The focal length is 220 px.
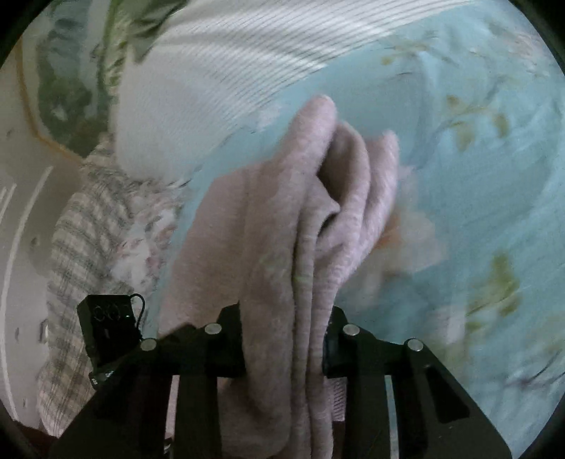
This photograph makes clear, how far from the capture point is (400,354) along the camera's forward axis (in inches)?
2.65

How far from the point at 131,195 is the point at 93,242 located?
0.259m

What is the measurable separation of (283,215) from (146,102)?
51.0 cm

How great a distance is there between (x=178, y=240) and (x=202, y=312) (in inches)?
18.32

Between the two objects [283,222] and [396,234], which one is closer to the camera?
[283,222]

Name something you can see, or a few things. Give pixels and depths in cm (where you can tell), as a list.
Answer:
- pink garment (311, 212): 10.2 cm
- checked cloth (81, 230)
- sheet (494, 194)
- white ribbed cover (212, 71): 30.9 cm

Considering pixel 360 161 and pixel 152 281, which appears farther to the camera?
pixel 152 281

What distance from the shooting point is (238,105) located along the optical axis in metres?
0.382

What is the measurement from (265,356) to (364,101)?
0.819 ft

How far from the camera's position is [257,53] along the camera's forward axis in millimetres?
274

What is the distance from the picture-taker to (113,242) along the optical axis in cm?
66.1

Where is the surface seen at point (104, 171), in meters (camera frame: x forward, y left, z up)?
(0.670, 0.738, 0.257)

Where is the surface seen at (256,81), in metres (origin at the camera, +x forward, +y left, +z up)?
(0.327, 0.042, 0.278)

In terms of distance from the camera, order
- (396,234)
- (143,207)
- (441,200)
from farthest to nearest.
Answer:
(143,207), (396,234), (441,200)

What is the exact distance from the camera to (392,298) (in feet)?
0.406

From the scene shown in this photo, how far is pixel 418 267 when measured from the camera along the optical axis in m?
0.117

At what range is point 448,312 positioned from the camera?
0.088m

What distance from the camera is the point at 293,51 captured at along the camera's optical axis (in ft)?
0.865
